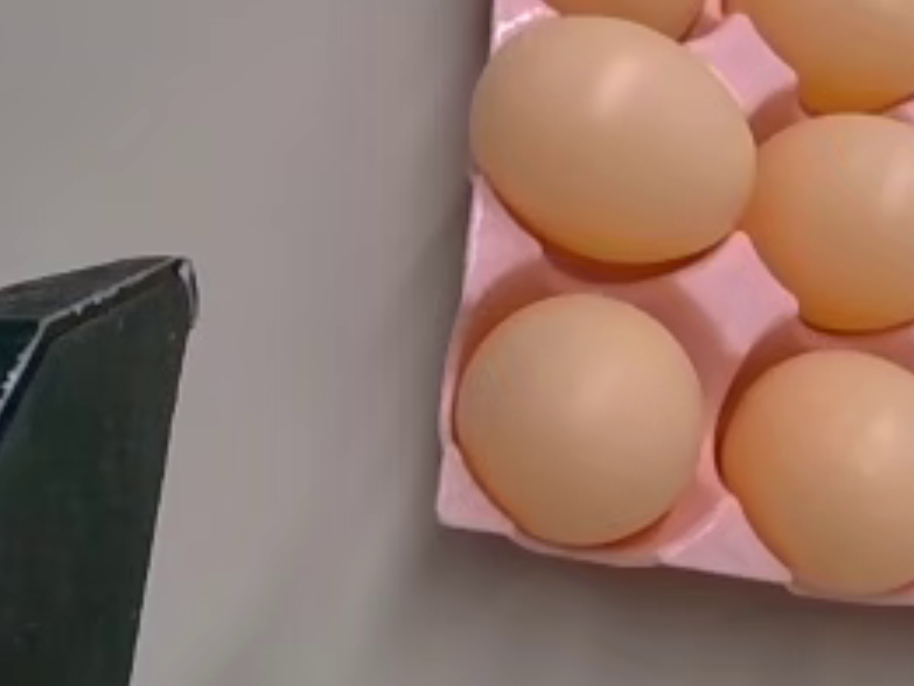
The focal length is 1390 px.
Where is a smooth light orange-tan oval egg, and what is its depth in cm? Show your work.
Position in the image: (611, 141)
Endpoints: (471, 140), (751, 140)
Apparent size = 751 - 471 = 280 px
Actual size ≈ 4.6 cm
Distance from the camera = focal length · actual size / apparent size = 1390 · 4.6 / 280 = 22.8 cm
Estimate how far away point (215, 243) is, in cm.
24.3
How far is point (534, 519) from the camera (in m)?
0.207
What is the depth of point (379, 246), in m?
0.253
